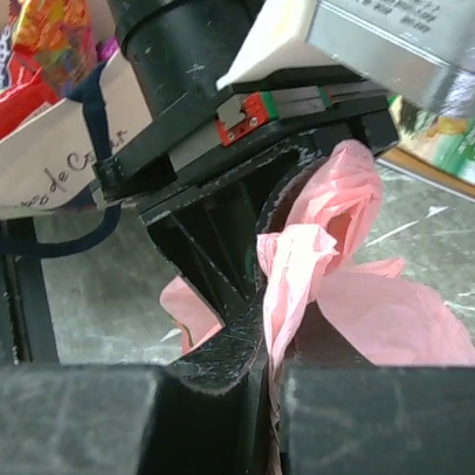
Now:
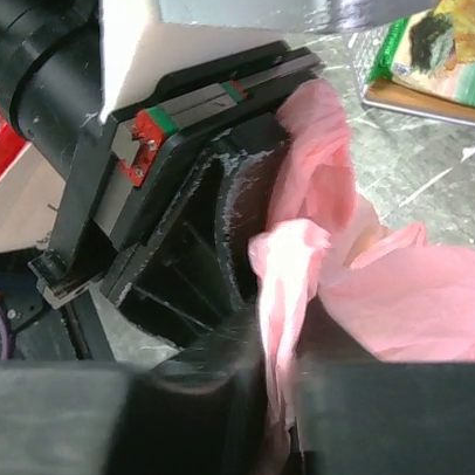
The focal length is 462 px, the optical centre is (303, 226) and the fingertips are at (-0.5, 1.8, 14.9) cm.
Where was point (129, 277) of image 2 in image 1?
[170, 206]
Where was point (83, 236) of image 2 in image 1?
[151, 163]
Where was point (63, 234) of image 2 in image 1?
[135, 153]
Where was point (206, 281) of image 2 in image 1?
[231, 230]
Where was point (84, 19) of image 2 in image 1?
out of view
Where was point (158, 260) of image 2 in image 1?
[202, 202]
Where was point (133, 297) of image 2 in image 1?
[164, 223]
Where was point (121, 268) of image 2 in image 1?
[166, 196]
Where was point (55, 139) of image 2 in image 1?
[157, 73]
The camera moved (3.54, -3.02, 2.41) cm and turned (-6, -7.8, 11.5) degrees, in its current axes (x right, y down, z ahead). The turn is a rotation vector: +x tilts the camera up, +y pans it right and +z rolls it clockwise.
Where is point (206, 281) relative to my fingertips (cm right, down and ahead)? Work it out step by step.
Same point in image 1: (231, 230)
Lens distortion: small
With the camera's turn undone = (231, 230) rotated by (6, 7.8, -11.5) degrees = (291, 190)
Shift in y = 190 - 281 = -91 px
Pixels from centre = 190 - 226 = -36 px
Depth = (focal length * move down - pixels from centre * move ahead) / shift = (462 * (-3.02) - (-36) * 2.41) / (-91) = (-1395.24 - (-86.76)) / (-91) = -1308.48 / (-91) = 14.4 cm
Right of the camera = (x - centre x) * depth / focal length = (206 - 303) * 14.4 / 462 = -3.0 cm
Down from the camera = (y - centre y) * depth / focal length = (281 - 226) * 14.4 / 462 = 1.7 cm
Offset = (right, down, depth) - fingertips = (-3.0, 1.7, 14.4) - (-0.5, 1.8, 14.9) = (-2.5, -0.1, -0.5) cm
Is that point where the fingertips would close? maybe
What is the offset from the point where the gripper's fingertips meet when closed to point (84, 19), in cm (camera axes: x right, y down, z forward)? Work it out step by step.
Same point in image 1: out of view, so can't triangulate
Estimated depth ~ 13.0 cm
Right of the camera = (x - centre x) * depth / focal length = (84 - 303) * 13.0 / 462 = -6.2 cm
Down from the camera = (y - centre y) * depth / focal length = (19 - 226) * 13.0 / 462 = -5.8 cm
Offset = (right, down, depth) - fingertips = (-6.2, -5.8, 13.0) - (-0.5, 1.8, 14.9) = (-5.7, -7.6, -1.9) cm
Is that point where the fingertips would close? no
